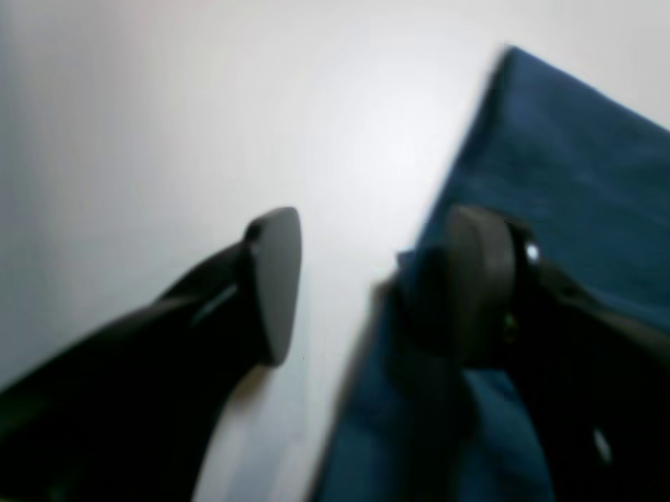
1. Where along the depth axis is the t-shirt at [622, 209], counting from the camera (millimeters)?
149
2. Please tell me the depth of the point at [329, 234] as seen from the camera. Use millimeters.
142
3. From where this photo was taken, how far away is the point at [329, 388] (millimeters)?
130
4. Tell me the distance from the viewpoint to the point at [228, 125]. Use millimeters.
150
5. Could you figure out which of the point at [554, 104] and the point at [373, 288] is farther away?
point at [554, 104]
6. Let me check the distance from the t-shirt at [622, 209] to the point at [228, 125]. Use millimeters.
165
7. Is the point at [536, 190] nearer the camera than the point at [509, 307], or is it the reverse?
point at [509, 307]
